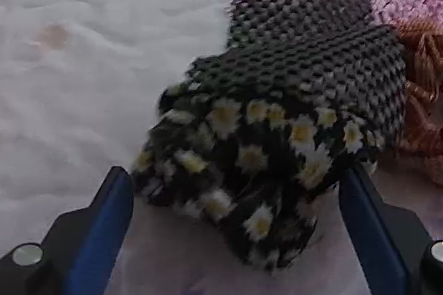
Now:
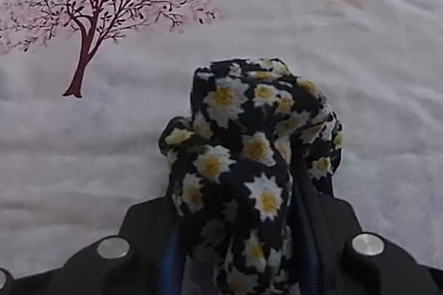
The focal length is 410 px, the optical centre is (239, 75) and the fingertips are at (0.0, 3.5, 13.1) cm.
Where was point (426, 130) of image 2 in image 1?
[72, 172]
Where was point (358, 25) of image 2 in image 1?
[50, 68]
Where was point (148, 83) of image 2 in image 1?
out of view
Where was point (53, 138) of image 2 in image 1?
out of view
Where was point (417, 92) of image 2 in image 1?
[78, 134]
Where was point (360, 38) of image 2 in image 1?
[48, 81]
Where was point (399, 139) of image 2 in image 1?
[44, 180]
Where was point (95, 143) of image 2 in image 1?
out of view
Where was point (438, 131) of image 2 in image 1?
[84, 173]
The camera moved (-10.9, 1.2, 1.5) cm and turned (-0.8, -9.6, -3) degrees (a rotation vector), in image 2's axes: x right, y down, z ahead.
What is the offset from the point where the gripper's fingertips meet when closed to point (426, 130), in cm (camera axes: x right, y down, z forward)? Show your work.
In image 1: (72, 172)
Lens distortion: too large to triangulate
Estimated depth ≈ 13.9 cm
Right of the camera ≈ 6.9 cm
Down from the camera ≈ 2.0 cm
Offset = (right, down, depth) - fingertips = (6.9, 2.0, 13.9) - (0.0, 3.5, 13.1) = (6.9, -1.5, 0.8) cm
Between the fingers? no
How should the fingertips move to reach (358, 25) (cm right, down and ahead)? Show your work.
In image 1: (50, 68)
Lens distortion: too large to triangulate
Estimated depth ≈ 17.3 cm
Right of the camera ≈ 5.2 cm
Down from the camera ≈ -2.2 cm
Offset = (right, down, depth) - fingertips = (5.2, -2.2, 17.3) - (0.0, 3.5, 13.1) = (5.2, -5.7, 4.2) cm
Between the fingers? no
